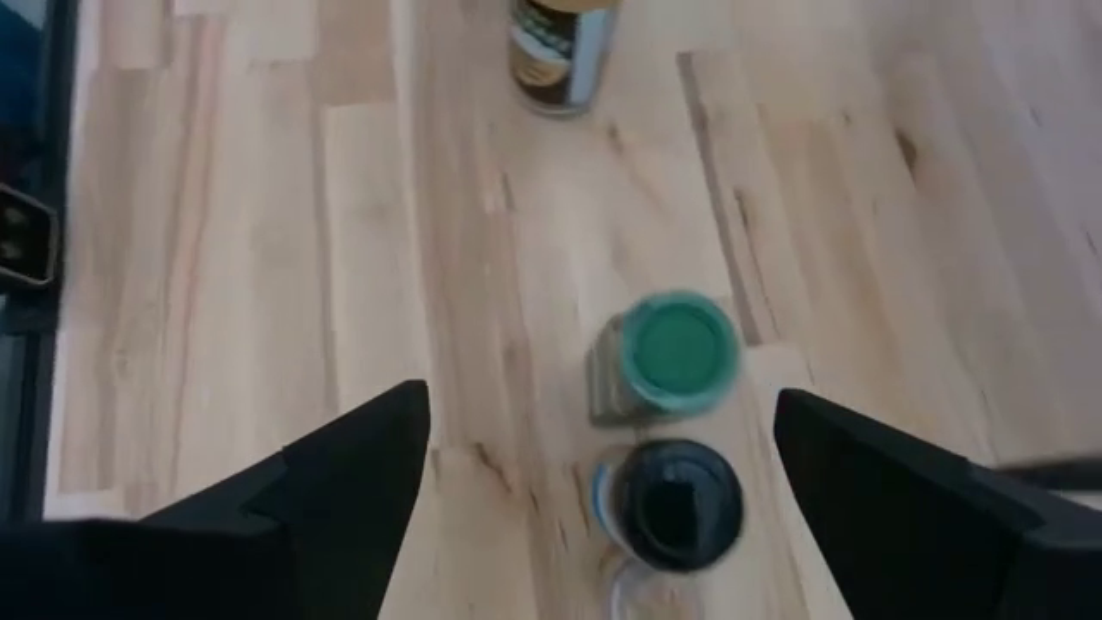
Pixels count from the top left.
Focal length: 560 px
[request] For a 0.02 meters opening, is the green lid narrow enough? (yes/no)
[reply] No
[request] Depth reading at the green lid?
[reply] That's 0.200 meters.
